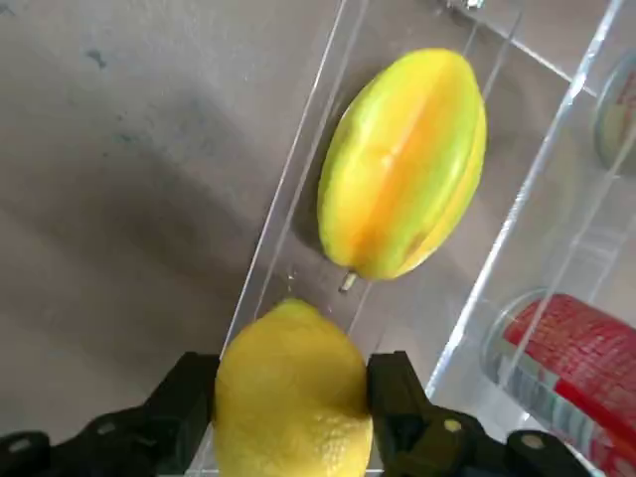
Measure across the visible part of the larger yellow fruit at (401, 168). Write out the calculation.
Actual size ~ 11.5 cm
Edge pixels: (346, 287), (456, 52)
Size in the image = sqrt((456 - 346)**2 + (287 - 52)**2) = 259 px
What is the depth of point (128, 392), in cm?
20.4
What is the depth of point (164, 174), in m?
0.18
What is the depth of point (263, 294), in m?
0.21
